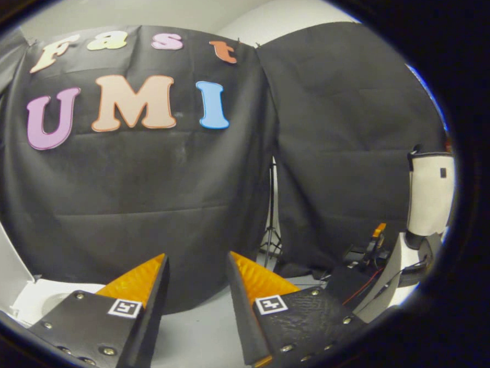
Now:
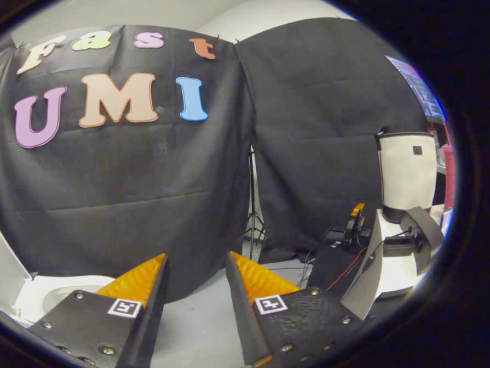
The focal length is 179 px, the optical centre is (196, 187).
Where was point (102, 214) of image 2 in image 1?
[113, 223]
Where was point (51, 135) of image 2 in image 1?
[64, 137]
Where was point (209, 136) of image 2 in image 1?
[230, 145]
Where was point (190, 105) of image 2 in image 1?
[211, 112]
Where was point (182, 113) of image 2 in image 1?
[202, 120]
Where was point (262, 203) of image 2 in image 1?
[281, 217]
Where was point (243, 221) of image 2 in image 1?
[259, 235]
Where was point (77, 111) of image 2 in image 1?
[91, 114]
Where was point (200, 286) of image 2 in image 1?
[209, 299]
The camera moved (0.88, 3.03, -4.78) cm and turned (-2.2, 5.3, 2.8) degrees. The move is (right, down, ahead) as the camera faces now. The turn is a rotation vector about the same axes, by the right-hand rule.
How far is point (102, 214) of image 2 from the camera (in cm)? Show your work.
Same point in image 1: (113, 223)
Lens distortion: too large to triangulate
Depth ≈ 74.9 cm
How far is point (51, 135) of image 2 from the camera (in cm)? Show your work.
Same point in image 1: (64, 137)
Lens distortion: too large to triangulate
Depth ≈ 57.7 cm
